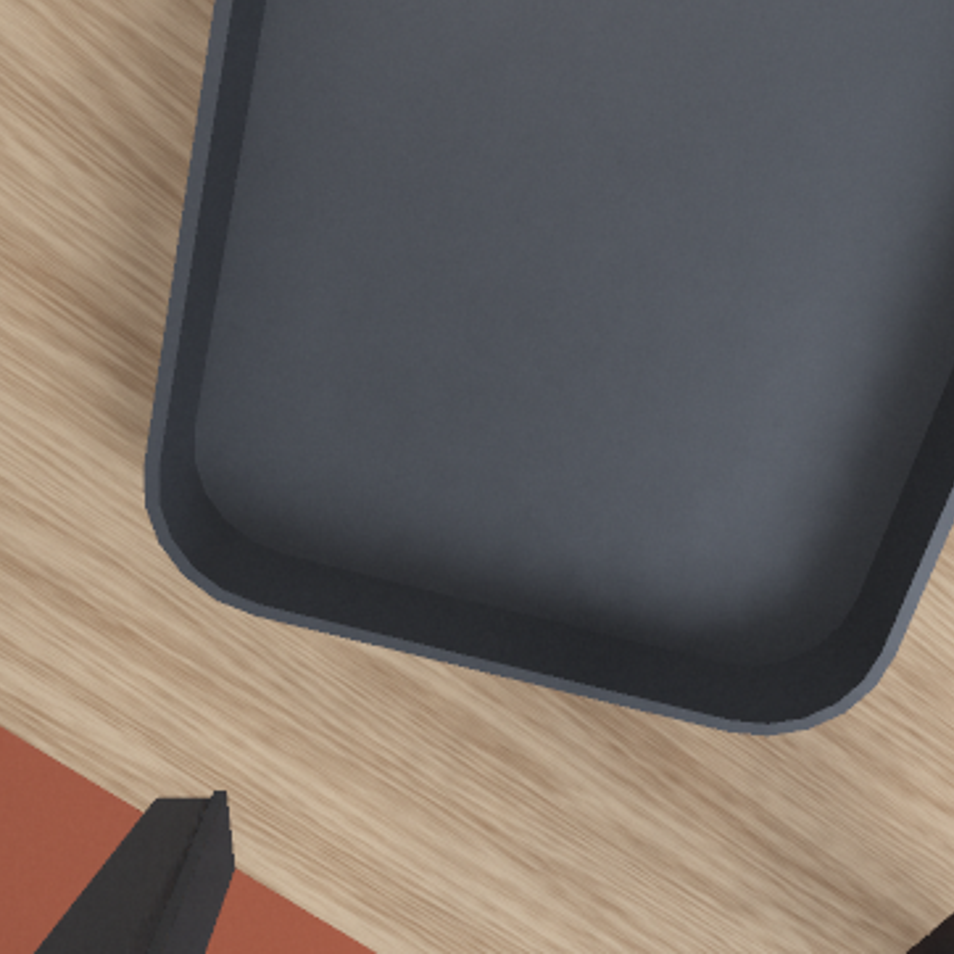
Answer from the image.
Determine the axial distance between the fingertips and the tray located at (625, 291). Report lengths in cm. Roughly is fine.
28 cm
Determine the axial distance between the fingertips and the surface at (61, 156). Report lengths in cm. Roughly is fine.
29 cm
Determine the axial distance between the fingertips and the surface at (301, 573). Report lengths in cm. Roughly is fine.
27 cm
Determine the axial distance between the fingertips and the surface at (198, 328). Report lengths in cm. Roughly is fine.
27 cm
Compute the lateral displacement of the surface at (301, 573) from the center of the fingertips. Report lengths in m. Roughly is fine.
left: 0.09 m
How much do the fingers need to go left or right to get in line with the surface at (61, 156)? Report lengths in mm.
left: 156 mm
